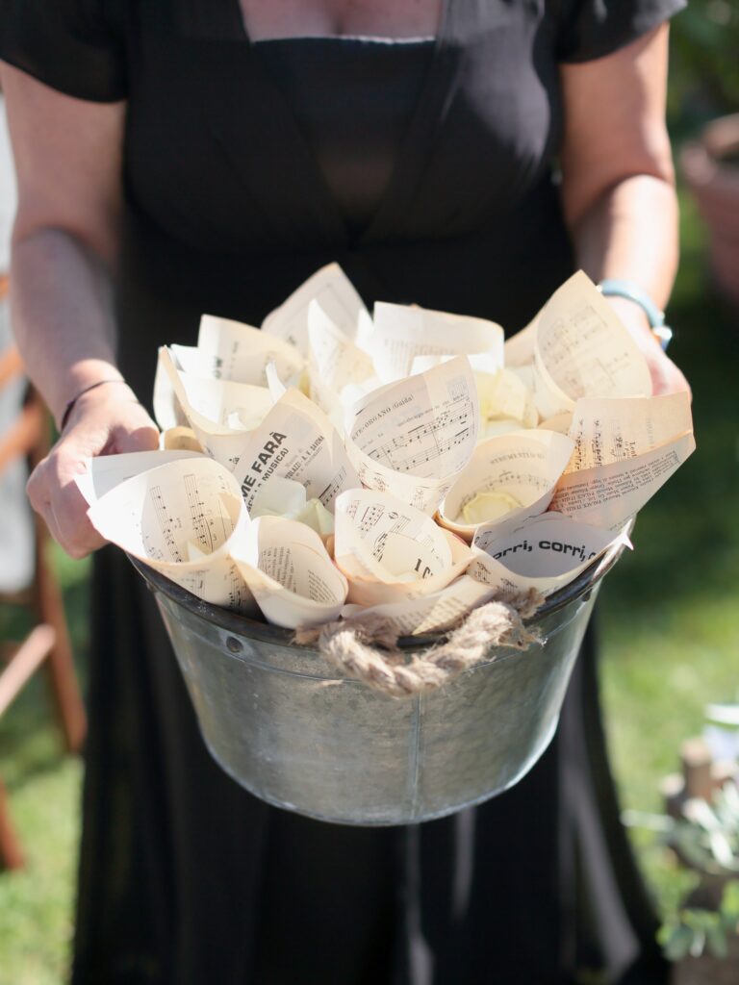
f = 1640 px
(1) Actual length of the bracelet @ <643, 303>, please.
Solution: 66mm
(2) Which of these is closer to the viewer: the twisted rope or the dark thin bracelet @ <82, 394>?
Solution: The twisted rope
